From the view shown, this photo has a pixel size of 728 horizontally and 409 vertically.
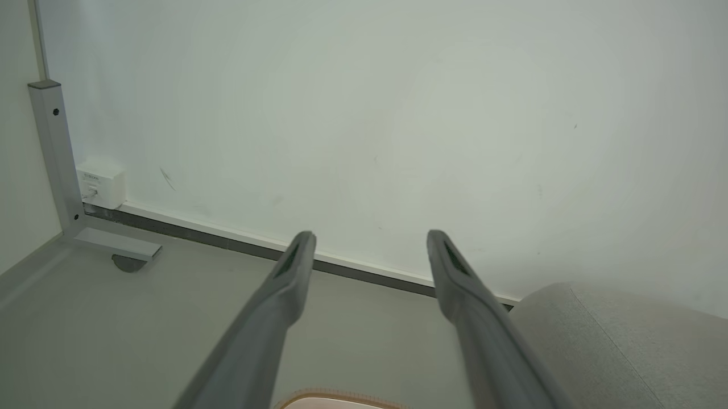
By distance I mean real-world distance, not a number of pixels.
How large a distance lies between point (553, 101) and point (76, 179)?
0.994 metres

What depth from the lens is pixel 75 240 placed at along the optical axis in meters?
0.553

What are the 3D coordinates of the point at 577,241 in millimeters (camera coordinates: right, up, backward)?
(615, -69, -782)

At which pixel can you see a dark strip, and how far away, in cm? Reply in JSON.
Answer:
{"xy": [227, 241], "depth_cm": 75.2}

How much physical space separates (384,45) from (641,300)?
2.402 feet

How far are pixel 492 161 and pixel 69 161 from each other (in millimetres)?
876

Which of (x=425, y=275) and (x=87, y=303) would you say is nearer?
(x=87, y=303)

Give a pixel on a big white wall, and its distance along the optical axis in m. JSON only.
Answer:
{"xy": [364, 114], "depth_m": 0.593}

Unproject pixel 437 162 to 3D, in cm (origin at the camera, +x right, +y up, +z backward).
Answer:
(17.2, 12.9, -65.3)

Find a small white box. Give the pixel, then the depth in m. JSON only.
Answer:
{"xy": [101, 183], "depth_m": 0.609}

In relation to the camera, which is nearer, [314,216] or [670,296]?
[314,216]

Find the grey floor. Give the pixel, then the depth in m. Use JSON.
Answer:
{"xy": [143, 329], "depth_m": 0.527}

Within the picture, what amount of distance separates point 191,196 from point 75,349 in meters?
0.373

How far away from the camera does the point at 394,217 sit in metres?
0.731

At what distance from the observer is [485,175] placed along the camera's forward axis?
673 mm

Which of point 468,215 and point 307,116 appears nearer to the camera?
point 307,116

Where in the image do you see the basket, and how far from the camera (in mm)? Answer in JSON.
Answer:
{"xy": [335, 393], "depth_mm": 417}

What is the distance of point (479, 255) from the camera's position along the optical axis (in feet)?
2.647

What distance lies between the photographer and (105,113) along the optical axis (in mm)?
574

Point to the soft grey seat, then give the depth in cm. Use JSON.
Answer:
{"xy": [614, 347], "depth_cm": 44.2}

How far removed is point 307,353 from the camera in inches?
23.82

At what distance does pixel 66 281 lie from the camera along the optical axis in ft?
1.782

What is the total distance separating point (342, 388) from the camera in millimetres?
563
